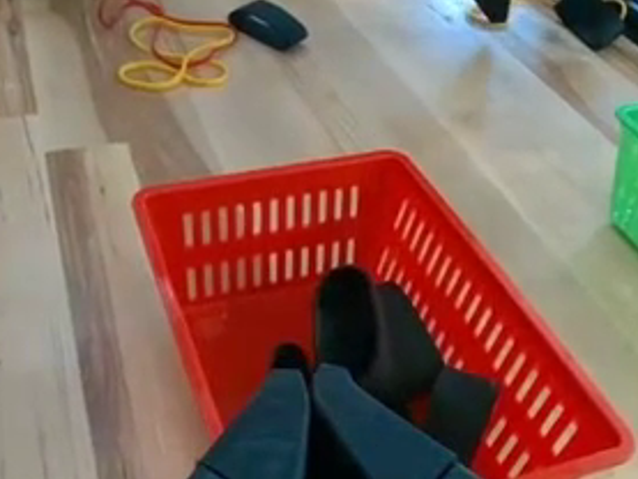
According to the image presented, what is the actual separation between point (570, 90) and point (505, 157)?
9.6cm

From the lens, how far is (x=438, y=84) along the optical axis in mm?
480

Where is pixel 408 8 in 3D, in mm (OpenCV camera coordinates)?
(64, -169, 566)

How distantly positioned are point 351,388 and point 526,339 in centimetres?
16.4

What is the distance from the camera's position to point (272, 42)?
494mm

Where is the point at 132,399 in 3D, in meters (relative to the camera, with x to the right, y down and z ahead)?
(-0.070, 0.060, 0.271)

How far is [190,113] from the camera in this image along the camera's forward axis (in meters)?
0.43

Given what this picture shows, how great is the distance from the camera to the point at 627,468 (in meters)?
0.28

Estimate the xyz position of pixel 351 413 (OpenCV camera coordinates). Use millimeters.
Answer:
(4, 20, 86)

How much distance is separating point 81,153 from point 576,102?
0.975 ft

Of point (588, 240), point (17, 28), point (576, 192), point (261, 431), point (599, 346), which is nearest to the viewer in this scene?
point (261, 431)

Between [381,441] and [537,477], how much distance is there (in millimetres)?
137

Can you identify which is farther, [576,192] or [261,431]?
[576,192]

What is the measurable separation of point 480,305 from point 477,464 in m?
0.06

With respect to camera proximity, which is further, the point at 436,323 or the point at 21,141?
the point at 21,141

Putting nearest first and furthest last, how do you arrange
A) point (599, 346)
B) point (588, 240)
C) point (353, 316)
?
point (353, 316) < point (599, 346) < point (588, 240)

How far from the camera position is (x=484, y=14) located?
0.54 meters

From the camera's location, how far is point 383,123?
438 mm

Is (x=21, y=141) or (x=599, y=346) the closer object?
(x=599, y=346)

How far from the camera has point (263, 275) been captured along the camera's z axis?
0.31 metres

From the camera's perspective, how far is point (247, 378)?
0.28 m

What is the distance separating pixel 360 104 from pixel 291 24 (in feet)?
0.29

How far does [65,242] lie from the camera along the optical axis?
0.33 metres
